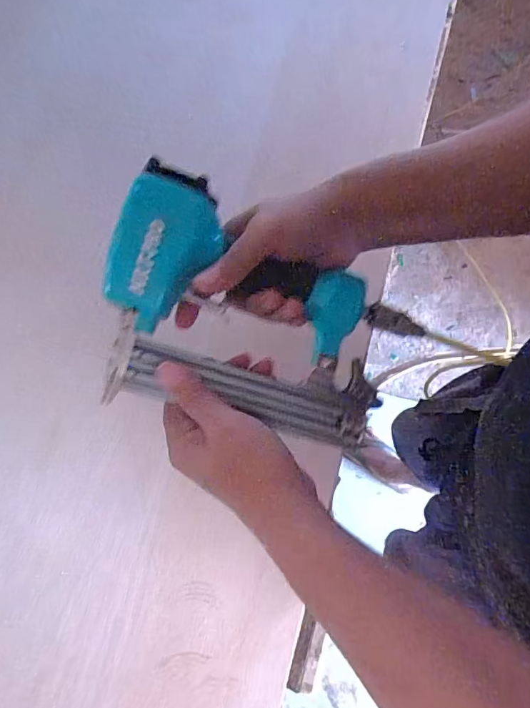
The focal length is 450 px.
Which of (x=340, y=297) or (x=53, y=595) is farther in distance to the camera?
(x=53, y=595)

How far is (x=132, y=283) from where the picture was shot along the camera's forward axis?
0.998 ft

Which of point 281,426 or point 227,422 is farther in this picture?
point 281,426

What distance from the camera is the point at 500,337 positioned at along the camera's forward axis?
54.87 inches

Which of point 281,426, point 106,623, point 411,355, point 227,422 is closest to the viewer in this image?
point 227,422

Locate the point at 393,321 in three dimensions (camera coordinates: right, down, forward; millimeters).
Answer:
(107, -27, 370)

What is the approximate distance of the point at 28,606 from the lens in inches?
16.55

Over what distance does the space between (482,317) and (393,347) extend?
0.308 metres

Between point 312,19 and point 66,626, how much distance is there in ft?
2.950

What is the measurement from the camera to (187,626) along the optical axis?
42.1cm

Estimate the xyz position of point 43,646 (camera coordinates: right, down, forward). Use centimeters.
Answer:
(-20.4, 26.9, 41.4)

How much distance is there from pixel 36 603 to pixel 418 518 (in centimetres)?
100.4

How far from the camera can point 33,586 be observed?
424 millimetres

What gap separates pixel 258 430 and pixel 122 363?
109 millimetres

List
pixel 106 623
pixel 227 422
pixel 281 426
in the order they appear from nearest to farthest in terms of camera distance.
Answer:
pixel 227 422 → pixel 281 426 → pixel 106 623

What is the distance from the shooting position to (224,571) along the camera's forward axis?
43.3cm

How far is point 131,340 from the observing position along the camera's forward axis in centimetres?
31.9

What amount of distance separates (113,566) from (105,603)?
3.2cm

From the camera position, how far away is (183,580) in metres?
0.429

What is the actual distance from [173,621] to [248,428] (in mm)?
243

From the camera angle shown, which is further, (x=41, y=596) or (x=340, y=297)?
(x=41, y=596)

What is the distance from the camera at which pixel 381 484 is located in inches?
49.85

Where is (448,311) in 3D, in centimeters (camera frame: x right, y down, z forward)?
(58.4, -13.6, 142.3)
